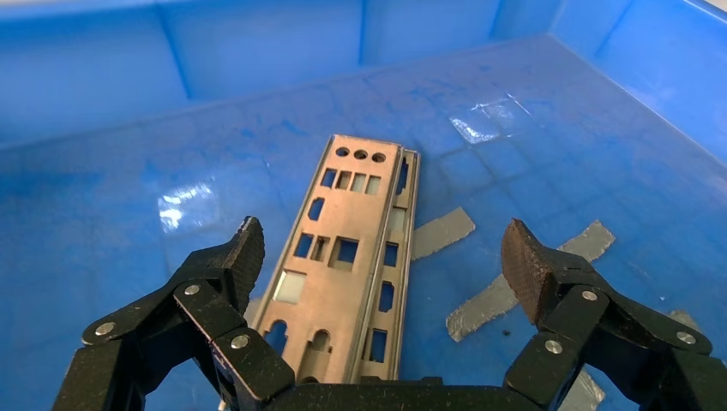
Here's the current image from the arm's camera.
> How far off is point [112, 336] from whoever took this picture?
It's 89 mm away.
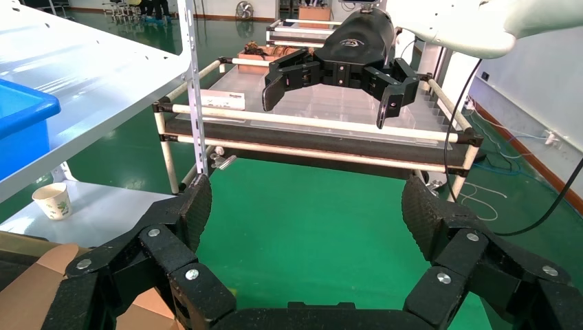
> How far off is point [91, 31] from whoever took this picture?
It's 634 mm away.
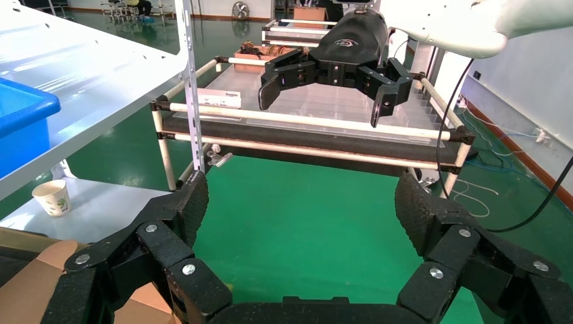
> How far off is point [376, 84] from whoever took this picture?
It's 289 mm away.
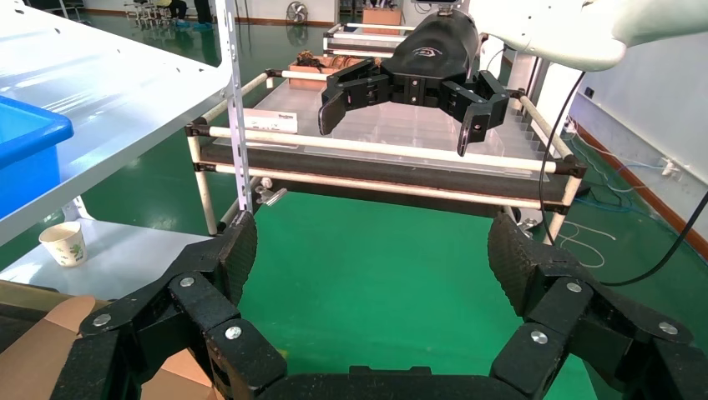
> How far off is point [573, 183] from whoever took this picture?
It's 918 mm away.
